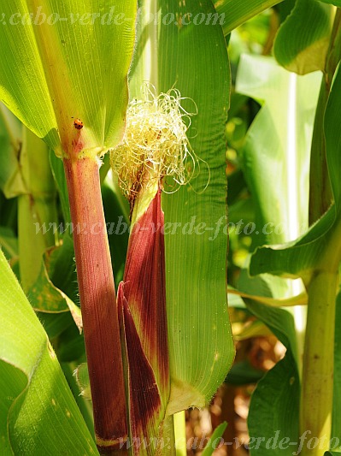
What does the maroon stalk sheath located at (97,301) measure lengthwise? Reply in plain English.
I make the maroon stalk sheath located at (97,301) about 0.182 m.
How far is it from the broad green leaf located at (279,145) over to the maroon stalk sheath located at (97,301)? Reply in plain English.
About 0.325 m.
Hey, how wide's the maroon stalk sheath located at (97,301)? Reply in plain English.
I'd say 0.021 m.
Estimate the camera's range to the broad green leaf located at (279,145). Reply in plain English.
0.843 m or so.
